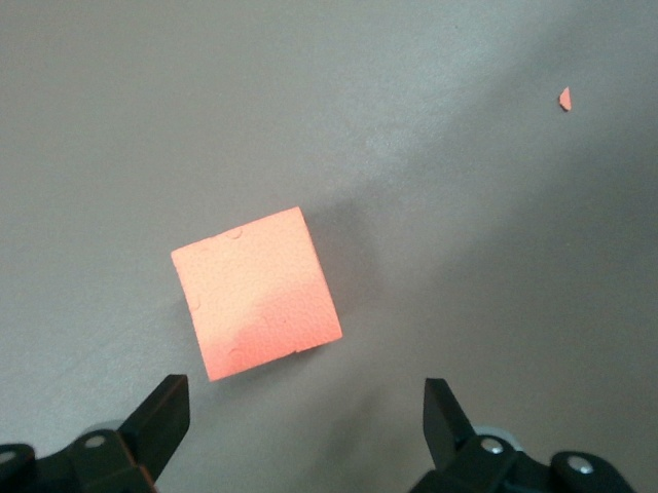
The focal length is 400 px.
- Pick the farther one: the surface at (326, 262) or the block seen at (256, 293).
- Between the surface at (326, 262) and the block seen at (256, 293), the more distant from the lens is the surface at (326, 262).
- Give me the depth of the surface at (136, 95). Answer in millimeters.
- Relative to the camera, the surface at (136, 95) sits at a depth of 234 mm.
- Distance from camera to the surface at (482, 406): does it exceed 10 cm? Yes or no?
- Yes.
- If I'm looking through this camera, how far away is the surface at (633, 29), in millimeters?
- The camera sees the surface at (633, 29) at a depth of 237 mm.
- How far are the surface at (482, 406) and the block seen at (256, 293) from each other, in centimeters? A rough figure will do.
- The surface at (482, 406) and the block seen at (256, 293) sit about 15 cm from each other.
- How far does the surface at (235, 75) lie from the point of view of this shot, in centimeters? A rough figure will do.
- The distance from the camera to the surface at (235, 75) is 24 cm.
